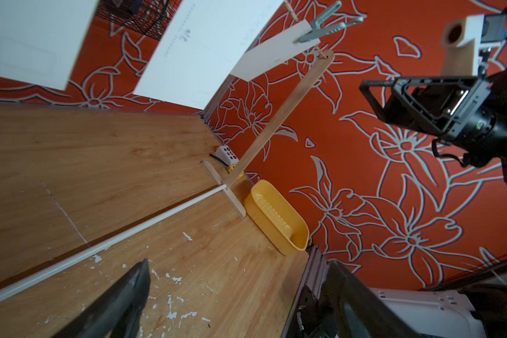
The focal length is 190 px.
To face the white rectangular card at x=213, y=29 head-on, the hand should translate 24 mm to the left and 111 mm up.
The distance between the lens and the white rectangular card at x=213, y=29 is 169 mm.
